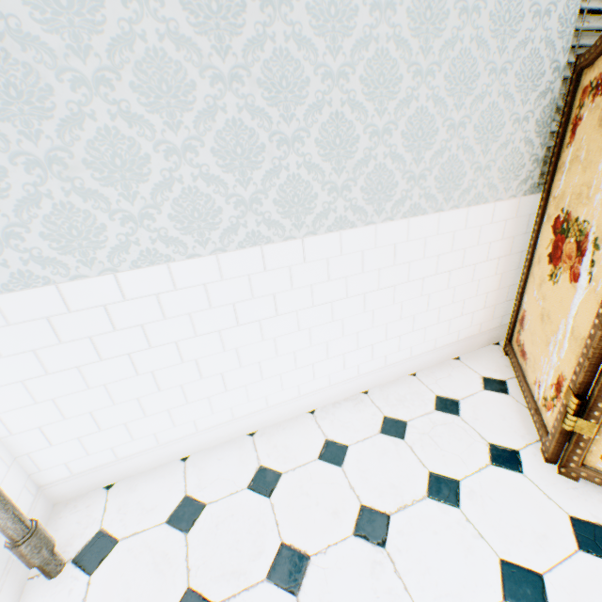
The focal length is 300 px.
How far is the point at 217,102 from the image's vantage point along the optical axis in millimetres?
1187

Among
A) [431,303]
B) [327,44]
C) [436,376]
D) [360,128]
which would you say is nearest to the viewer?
[327,44]

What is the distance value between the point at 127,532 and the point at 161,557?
241mm

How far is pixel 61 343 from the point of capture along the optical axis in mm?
1333

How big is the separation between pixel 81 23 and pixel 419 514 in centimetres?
233

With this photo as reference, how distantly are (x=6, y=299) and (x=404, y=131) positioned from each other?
1.91 m

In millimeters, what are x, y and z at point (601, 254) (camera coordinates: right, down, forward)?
(1256, -195, 1258)

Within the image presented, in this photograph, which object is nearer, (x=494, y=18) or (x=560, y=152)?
(x=494, y=18)

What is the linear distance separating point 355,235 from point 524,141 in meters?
1.20

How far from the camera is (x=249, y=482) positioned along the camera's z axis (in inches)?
64.4

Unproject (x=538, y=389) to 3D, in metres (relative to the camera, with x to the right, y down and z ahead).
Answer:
(1.38, 0.52, 1.75)

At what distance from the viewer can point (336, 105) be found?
1.34m

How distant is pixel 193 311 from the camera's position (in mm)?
1487

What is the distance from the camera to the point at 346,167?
1.47m

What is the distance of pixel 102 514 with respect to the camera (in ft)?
5.12

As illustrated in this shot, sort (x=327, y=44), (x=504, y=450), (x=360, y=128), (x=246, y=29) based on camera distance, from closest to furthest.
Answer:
1. (x=246, y=29)
2. (x=327, y=44)
3. (x=360, y=128)
4. (x=504, y=450)

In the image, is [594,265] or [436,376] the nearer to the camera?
[594,265]

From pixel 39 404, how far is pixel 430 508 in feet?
6.24

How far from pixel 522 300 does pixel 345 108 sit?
1.77 metres

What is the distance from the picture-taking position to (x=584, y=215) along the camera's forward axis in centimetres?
141

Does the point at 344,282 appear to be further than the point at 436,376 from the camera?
No

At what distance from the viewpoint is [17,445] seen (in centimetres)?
144

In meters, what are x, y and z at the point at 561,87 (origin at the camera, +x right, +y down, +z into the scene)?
(1.54, -1.26, 1.78)
